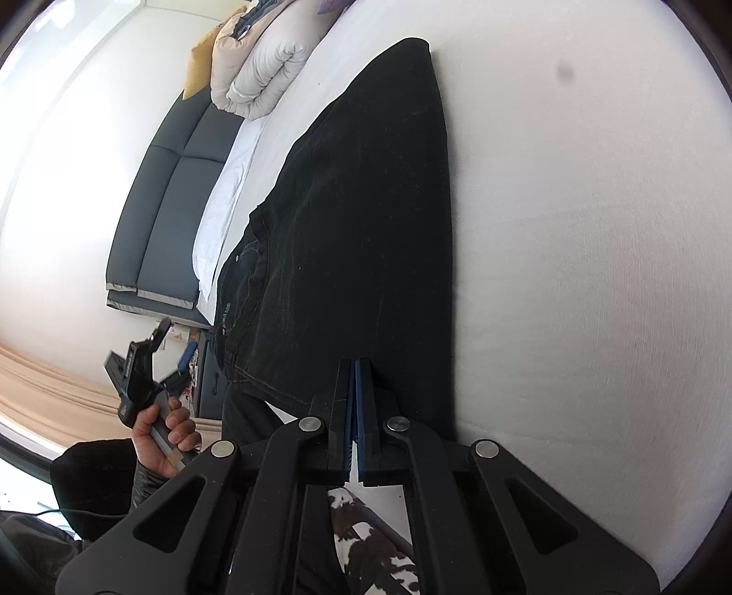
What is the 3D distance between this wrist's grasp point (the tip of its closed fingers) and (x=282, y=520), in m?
0.09

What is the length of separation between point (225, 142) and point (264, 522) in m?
2.11

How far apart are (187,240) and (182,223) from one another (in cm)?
12.9

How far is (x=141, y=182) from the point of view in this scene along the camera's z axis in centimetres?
128.9

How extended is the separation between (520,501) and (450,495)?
2.5 cm

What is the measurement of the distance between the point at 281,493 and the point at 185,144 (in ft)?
7.02

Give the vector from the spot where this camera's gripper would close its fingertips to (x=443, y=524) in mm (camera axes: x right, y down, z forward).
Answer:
(17, 12, -85)

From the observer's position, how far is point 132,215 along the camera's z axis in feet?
4.18

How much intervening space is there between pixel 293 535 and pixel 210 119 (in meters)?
2.25

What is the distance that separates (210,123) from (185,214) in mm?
732

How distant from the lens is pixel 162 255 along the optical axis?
138.1 cm

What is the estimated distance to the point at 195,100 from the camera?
1393mm

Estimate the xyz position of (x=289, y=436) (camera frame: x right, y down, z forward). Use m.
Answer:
(-0.022, 0.041, 0.076)

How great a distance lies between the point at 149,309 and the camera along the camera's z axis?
1.29 meters

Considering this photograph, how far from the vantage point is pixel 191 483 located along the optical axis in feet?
0.18

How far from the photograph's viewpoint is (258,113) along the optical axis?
46.97 inches

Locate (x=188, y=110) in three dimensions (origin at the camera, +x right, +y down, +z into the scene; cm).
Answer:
(-126.8, -140.0, 138.2)

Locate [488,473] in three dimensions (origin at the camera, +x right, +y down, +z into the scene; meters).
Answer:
(0.035, 0.048, 0.060)

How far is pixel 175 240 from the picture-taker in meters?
1.42

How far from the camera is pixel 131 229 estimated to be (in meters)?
1.28
